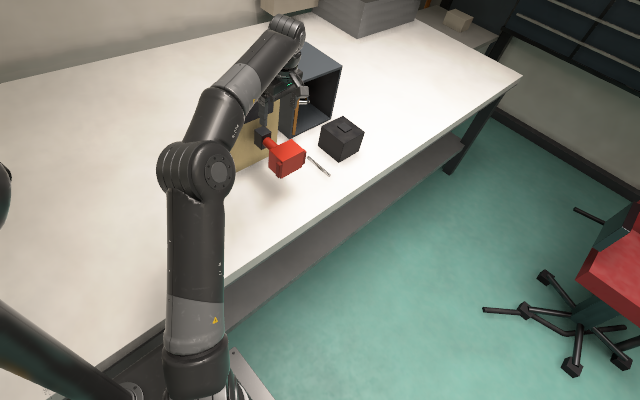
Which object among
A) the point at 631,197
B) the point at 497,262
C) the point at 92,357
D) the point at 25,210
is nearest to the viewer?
the point at 92,357

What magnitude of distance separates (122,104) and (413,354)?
1.754 metres

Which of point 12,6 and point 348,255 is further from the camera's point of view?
point 348,255

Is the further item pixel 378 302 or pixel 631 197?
pixel 631 197

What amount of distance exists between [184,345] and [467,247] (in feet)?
6.753

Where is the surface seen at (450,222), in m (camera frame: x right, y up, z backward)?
(0.904, -0.156, -2.335)

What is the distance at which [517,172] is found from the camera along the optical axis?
2.805m

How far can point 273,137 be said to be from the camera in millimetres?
1203

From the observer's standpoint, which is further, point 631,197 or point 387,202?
point 631,197

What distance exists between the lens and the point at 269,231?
3.444ft

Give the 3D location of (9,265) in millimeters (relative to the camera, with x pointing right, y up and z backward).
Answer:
(-794, -168, -863)

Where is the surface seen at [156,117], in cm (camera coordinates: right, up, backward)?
(-63.0, 31.8, -129.9)

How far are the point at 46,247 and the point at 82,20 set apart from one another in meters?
1.060

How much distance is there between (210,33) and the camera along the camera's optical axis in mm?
1869

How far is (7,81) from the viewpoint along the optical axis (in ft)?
4.521

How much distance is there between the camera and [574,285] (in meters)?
2.157

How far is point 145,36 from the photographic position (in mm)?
1641

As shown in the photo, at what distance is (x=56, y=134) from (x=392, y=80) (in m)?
1.473

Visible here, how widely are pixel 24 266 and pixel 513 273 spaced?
7.816 feet

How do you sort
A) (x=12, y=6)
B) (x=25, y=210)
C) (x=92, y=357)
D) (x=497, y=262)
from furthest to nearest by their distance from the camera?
1. (x=497, y=262)
2. (x=12, y=6)
3. (x=25, y=210)
4. (x=92, y=357)

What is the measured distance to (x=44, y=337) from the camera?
0.423 meters

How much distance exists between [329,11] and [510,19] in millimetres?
1730

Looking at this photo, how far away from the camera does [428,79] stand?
1.824 meters
